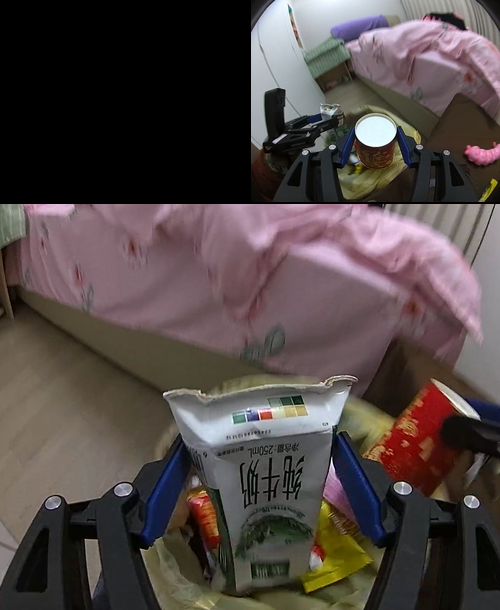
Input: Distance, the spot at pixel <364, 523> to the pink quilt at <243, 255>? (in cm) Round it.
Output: 40 centimetres
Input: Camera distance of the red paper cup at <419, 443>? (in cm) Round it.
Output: 13 centimetres
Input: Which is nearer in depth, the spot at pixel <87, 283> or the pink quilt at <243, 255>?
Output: the pink quilt at <243, 255>
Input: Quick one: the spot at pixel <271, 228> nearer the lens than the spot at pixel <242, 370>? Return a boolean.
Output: true
